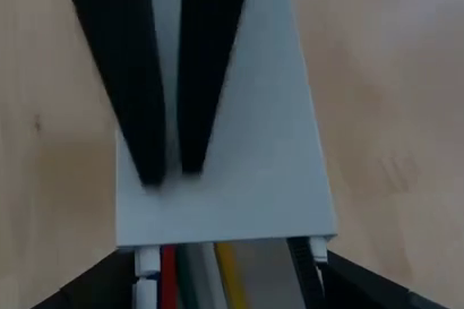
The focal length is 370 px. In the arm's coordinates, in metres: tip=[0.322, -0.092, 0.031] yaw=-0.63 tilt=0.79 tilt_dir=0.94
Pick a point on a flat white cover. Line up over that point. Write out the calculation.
Flat white cover: pixel (256, 164)
Spot straight below the gripper: (222, 263)
Offset right in the image ≈ 0.007 m
Offset up in the image ≈ 0.020 m
Image right, in the arm's axes = (cos(yaw), sin(yaw)) = (cos(-0.63), sin(-0.63)) = (0.808, -0.589)
Image up, in the arm's axes = (-sin(yaw), cos(yaw)) = (0.589, 0.808)
Move = offset right × image right + offset up × image up = 0.007 × (0.808, -0.589) + 0.020 × (0.589, 0.808) = (0.017, 0.012) m
Target = tip + move = (0.322, -0.092) + (0.017, 0.012) = (0.339, -0.080) m
Length of the move = √(0.017² + 0.012²) = 0.021 m
Lined up already (within 0.02 m)? 0.021 ≥ 0.02, so no
